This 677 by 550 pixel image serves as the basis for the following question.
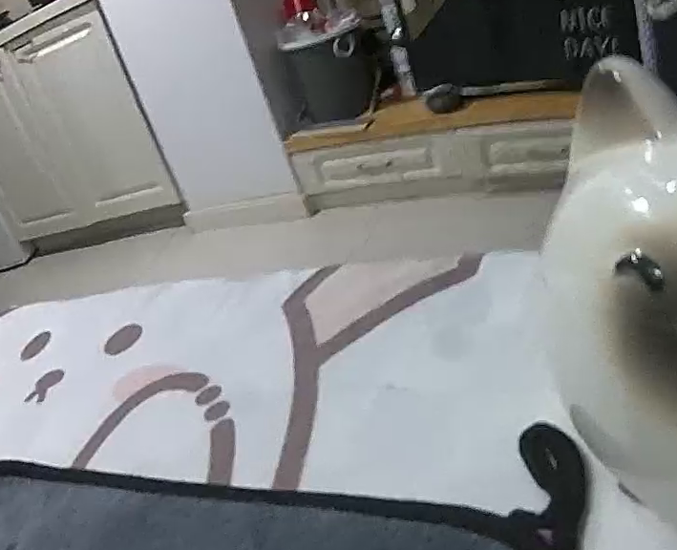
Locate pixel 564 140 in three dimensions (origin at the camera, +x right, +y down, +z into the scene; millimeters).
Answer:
(576, -368, 1784)

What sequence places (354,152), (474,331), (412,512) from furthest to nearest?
(354,152) > (474,331) > (412,512)

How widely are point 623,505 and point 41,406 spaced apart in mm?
309

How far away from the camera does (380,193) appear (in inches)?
82.59

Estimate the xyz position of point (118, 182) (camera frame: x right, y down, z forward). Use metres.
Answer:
(-0.781, -0.348, 2.438)

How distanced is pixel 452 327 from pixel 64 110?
2320 mm

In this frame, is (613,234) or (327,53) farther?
(327,53)

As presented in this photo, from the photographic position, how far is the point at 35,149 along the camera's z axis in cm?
245.6

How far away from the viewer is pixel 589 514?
0.20 metres

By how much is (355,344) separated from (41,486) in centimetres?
16.1

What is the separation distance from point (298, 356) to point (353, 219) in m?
1.78

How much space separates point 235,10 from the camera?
6.224ft

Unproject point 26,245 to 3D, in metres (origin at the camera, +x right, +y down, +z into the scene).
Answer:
(-1.331, -0.176, 2.831)

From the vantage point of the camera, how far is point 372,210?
210.3cm

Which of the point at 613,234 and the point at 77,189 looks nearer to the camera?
the point at 613,234

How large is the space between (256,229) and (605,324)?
83.27 inches

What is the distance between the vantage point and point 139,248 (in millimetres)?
2475

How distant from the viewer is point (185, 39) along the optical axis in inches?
78.29

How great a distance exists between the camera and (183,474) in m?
0.28

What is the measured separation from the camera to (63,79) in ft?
7.29

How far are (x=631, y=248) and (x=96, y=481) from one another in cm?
23.5

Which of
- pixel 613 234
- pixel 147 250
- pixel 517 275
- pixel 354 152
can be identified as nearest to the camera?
pixel 613 234

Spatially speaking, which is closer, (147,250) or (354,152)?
(354,152)
